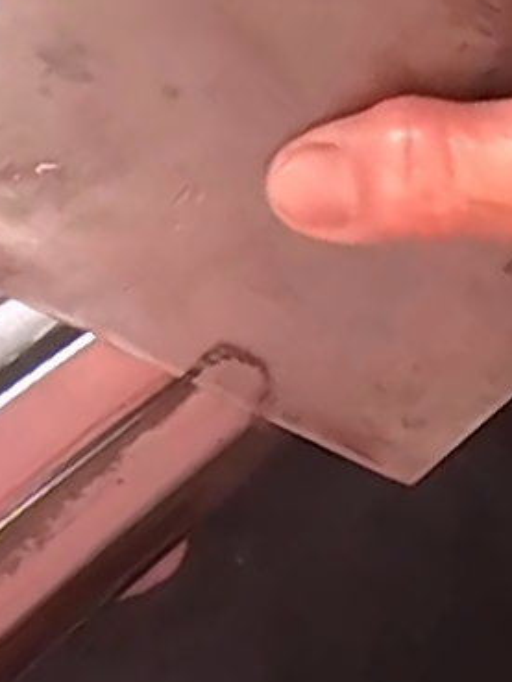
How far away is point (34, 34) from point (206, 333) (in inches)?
2.52

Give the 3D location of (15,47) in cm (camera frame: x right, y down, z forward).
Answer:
(-3.8, -4.6, 15.9)

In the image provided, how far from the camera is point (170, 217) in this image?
181mm

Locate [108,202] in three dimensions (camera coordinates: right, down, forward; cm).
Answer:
(-2.5, -2.4, 17.7)

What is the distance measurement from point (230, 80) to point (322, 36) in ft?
0.056

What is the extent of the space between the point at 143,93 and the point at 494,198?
0.059 metres

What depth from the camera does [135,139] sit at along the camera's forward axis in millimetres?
172

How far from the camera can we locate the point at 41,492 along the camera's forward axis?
190mm

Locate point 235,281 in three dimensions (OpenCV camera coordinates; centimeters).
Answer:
(-0.4, -1.1, 19.1)

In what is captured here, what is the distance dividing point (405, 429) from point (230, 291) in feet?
0.164

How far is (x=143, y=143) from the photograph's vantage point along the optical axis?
172mm

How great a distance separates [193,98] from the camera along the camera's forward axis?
16.9 centimetres

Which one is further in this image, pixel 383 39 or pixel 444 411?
pixel 444 411

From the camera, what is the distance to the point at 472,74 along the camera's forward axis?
6.82 inches

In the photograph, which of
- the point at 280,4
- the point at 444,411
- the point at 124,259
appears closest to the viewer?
the point at 280,4

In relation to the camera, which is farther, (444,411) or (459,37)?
(444,411)

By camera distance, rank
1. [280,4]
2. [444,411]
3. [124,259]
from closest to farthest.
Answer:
[280,4] < [124,259] < [444,411]

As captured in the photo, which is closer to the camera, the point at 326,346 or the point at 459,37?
the point at 459,37

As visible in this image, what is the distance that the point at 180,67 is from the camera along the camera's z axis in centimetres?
16.5

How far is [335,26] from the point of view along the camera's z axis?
16.2 cm

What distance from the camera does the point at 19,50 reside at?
159 millimetres

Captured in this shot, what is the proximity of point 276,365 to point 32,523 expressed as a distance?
52 millimetres

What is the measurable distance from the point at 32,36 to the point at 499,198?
7.7 centimetres
